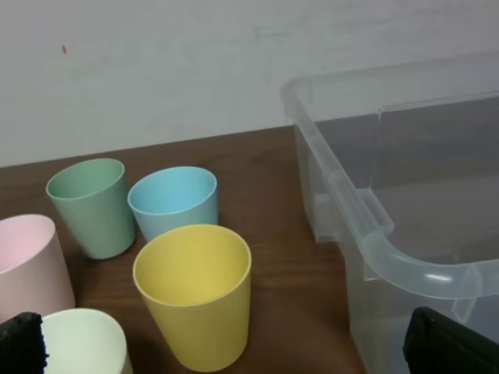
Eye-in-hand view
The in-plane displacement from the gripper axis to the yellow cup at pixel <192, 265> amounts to 0.7 in left and 3.9 in down.
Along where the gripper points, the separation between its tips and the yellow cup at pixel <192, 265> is 6.4 in.
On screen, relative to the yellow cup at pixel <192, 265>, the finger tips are lower.
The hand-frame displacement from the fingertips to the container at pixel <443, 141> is 9.4 in right, 2.0 in down and 12.3 in forward.
